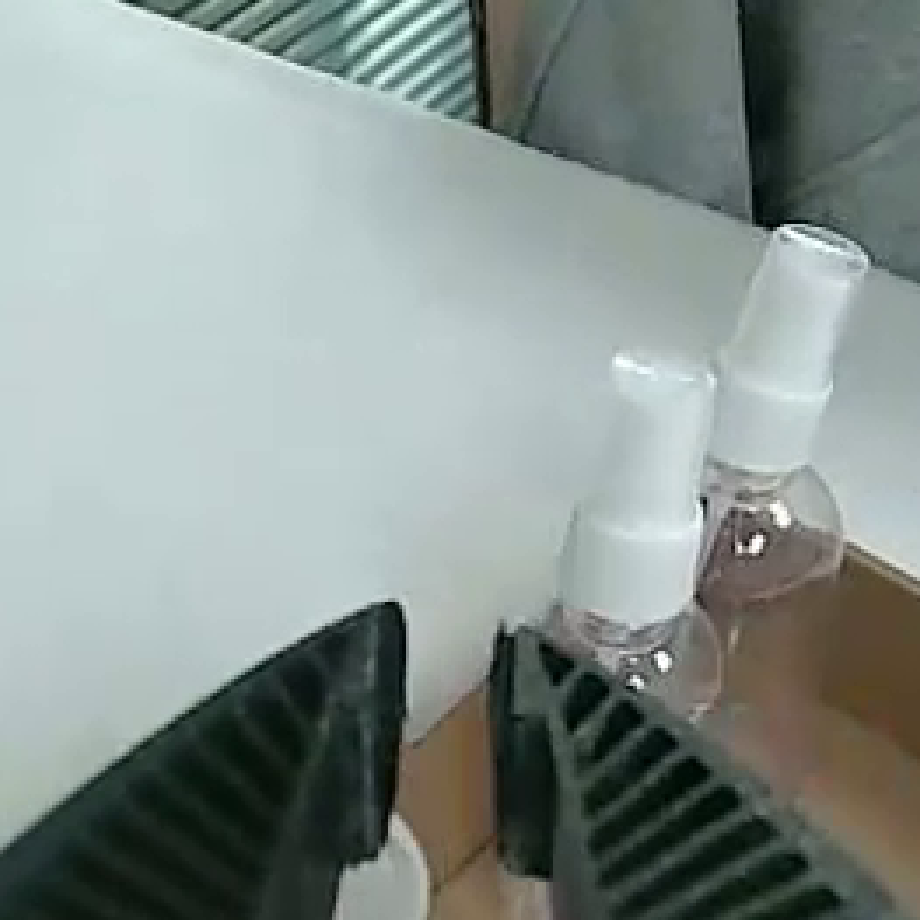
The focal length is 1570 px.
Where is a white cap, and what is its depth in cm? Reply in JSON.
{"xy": [771, 372], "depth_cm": 29.5}
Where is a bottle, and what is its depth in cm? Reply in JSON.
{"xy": [771, 554], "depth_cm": 32.1}
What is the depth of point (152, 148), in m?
0.57
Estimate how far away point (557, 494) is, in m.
0.44
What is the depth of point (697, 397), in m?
0.25
